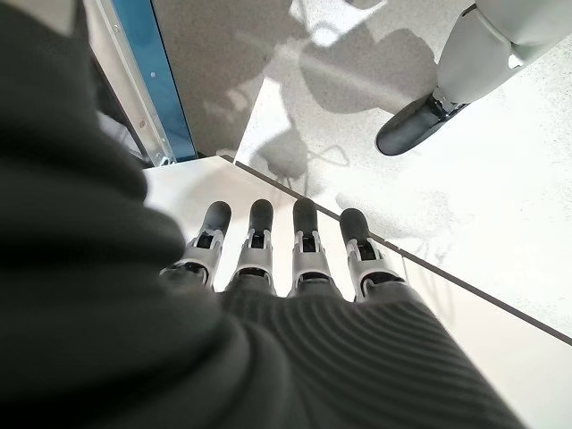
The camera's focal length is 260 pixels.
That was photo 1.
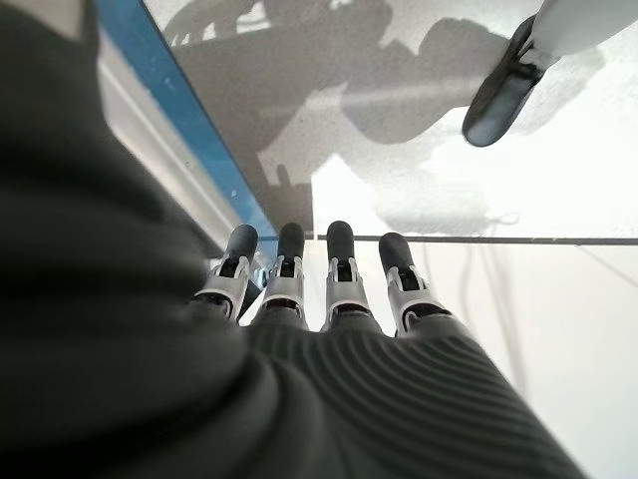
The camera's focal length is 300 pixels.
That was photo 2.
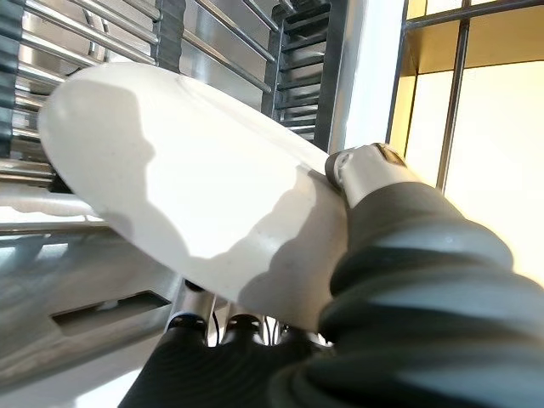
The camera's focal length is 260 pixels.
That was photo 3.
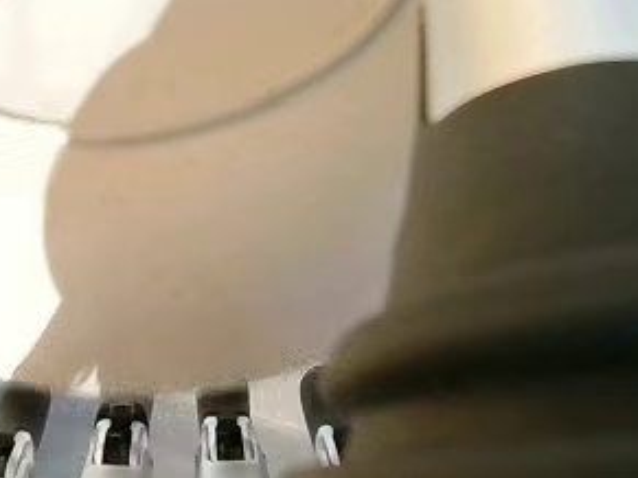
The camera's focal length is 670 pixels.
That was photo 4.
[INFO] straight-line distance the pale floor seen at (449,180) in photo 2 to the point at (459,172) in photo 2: 2cm
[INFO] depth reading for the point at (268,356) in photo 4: 9cm
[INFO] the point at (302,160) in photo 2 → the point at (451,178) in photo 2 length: 26cm
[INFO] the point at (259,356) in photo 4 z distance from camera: 9cm
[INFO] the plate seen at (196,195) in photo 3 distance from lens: 8cm
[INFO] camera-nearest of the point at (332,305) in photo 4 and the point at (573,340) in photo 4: The point at (573,340) in photo 4
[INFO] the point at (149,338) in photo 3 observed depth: 11cm
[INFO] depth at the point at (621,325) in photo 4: 6cm
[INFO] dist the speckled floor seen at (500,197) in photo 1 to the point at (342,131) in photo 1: 29cm
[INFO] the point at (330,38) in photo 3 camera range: 23cm
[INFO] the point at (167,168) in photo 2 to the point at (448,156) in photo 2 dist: 43cm
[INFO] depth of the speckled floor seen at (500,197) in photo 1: 44cm
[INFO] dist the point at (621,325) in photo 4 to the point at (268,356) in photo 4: 4cm
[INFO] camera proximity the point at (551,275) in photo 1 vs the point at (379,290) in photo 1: The point at (379,290) in photo 1
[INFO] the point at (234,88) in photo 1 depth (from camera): 56cm
